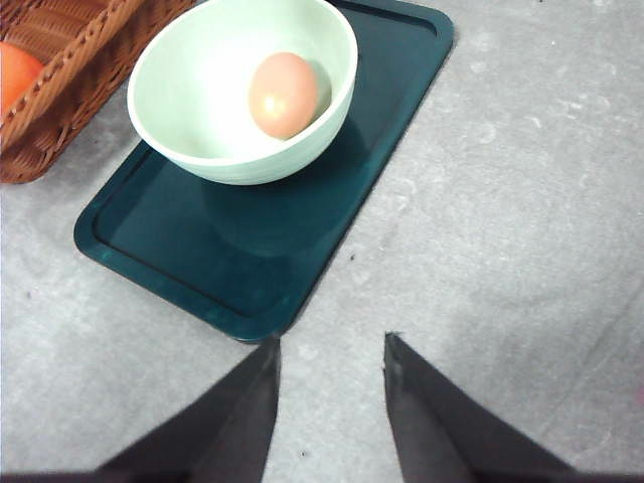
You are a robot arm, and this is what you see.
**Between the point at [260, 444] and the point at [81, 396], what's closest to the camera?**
The point at [260, 444].

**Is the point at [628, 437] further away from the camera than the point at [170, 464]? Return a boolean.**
True

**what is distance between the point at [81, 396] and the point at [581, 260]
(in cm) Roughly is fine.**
28 centimetres.

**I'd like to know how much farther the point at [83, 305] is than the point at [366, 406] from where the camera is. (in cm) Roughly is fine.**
5 centimetres.

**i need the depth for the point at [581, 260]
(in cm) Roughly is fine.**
24 centimetres.

